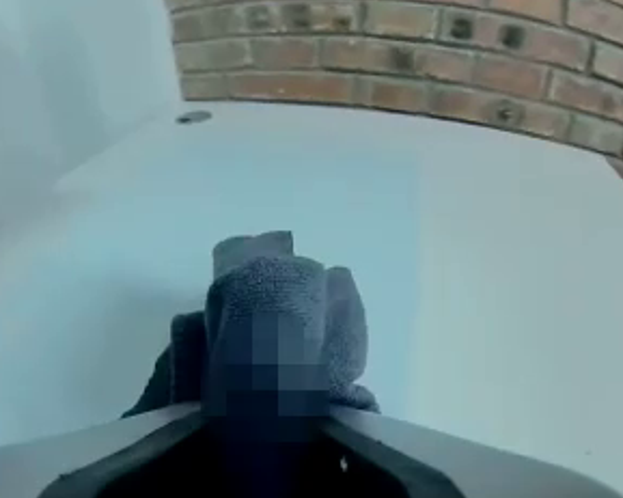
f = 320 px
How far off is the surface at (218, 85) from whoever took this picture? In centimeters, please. 58.2 cm
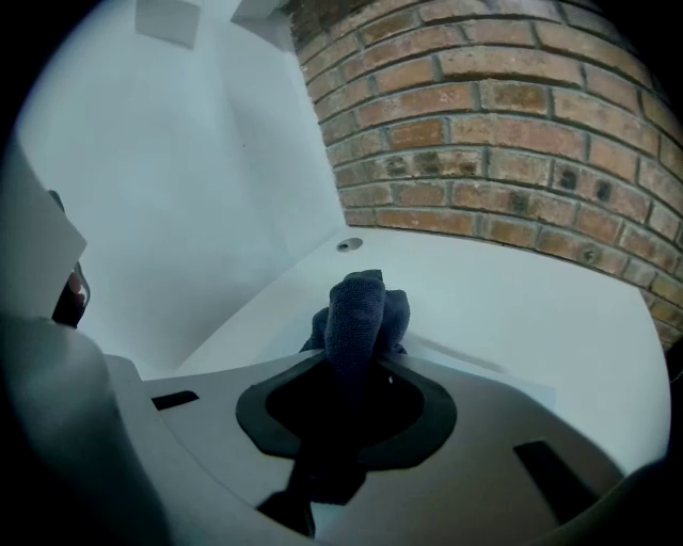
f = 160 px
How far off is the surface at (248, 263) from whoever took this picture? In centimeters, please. 33.2 cm
